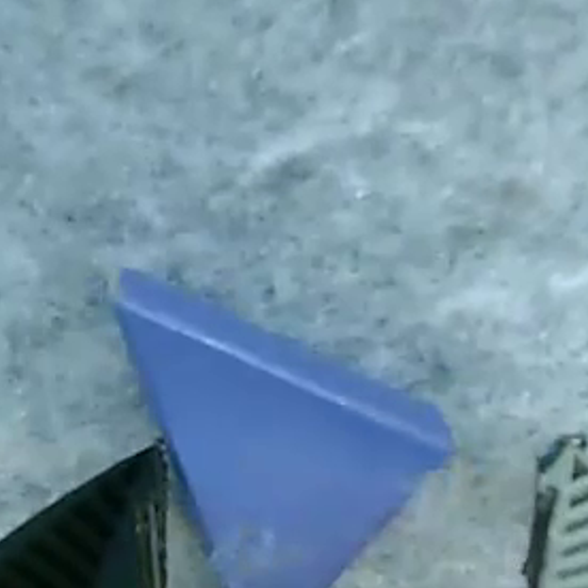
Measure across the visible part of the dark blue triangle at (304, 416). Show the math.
Actual size ≈ 2.7 cm
Opposite edges: (179, 468), (380, 385)
Size in the image = √((380 − 179)² + (468 − 385)²) = 217 px
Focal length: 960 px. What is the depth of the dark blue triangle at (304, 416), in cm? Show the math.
Distance = focal length × actual size ÷ size in the image = 960 × 2.7 ÷ 217 = 11.9 cm
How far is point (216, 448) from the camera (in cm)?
11.8
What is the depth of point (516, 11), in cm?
9.7
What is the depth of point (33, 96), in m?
0.102
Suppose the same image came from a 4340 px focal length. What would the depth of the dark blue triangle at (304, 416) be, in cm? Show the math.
Distance = focal length × actual size ÷ size in the image = 4340 × 2.7 ÷ 217 = 54.0 cm
